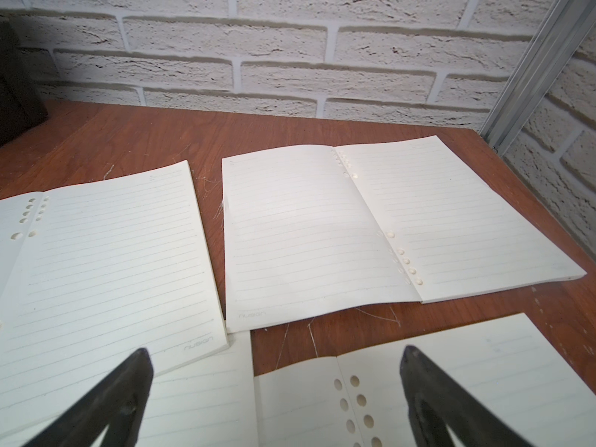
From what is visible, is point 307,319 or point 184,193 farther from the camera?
point 184,193

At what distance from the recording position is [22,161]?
279mm

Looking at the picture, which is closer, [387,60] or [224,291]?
[224,291]

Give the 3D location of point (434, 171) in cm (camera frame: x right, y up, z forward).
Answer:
(16.0, 5.8, 30.8)

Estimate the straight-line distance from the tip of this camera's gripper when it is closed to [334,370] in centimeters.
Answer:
7.6

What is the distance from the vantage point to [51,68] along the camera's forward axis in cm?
39.9

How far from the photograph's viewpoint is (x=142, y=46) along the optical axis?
0.38m

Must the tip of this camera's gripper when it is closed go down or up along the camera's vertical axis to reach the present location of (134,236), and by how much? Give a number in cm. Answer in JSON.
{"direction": "up", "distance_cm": 3.9}

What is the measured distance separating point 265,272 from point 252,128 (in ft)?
0.76

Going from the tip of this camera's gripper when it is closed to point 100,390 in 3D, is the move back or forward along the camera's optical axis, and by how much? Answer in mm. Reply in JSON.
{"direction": "back", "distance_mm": 26}

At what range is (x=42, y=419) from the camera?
12.8 cm

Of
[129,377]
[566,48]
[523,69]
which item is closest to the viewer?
[129,377]

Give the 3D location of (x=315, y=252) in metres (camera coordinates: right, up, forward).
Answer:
(0.014, -0.023, 0.214)

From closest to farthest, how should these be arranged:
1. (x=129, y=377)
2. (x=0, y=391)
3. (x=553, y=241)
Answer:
(x=129, y=377), (x=0, y=391), (x=553, y=241)

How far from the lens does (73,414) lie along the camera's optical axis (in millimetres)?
62

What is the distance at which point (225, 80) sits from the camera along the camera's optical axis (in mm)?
409

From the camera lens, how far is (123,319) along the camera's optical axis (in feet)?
0.55

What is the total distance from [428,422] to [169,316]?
158 mm

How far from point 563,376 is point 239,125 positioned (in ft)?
1.28

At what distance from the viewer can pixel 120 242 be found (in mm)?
209

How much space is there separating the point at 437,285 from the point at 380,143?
20.2 centimetres

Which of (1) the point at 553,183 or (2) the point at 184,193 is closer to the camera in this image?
(2) the point at 184,193

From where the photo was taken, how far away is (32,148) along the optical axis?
11.80 inches

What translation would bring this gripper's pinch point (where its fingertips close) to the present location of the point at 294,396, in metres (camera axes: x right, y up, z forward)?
(0.003, -0.044, 0.052)

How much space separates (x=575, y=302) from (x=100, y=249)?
15.13 inches

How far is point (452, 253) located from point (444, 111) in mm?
297

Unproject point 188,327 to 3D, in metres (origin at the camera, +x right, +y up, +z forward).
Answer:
(-0.075, -0.066, 0.166)
